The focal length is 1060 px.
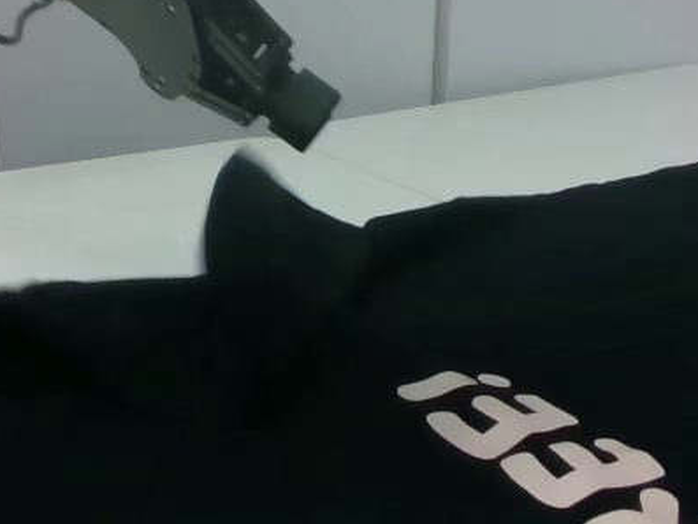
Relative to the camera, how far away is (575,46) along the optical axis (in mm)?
1055

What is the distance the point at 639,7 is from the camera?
1070 mm

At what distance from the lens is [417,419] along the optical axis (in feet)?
1.375

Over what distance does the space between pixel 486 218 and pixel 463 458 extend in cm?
26.4

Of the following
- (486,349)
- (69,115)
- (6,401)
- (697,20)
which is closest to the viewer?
(6,401)

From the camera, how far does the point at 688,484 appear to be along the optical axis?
384mm

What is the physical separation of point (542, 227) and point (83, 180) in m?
0.318

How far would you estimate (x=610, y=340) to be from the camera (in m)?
0.492

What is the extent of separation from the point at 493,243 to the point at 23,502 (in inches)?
12.81

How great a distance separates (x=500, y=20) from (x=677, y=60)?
22.4 centimetres

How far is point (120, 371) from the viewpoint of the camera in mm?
433

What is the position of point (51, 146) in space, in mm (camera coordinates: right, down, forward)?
(-256, -99, 906)

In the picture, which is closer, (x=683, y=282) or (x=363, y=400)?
(x=363, y=400)

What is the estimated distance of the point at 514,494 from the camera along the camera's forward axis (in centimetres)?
37.3

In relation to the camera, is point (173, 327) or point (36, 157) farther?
point (36, 157)

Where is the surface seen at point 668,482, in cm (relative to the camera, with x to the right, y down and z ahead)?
(11.2, 7.7, 38.5)

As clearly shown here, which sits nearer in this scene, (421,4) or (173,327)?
(173,327)

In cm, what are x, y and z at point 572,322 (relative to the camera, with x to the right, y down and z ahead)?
(10.5, 2.8, 51.0)

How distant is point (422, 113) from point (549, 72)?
18.6cm

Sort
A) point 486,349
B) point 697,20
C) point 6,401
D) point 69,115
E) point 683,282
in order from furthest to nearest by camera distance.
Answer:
point 697,20
point 69,115
point 683,282
point 486,349
point 6,401

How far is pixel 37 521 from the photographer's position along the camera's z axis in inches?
13.78

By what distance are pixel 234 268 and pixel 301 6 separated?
49.9cm

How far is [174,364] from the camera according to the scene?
444mm
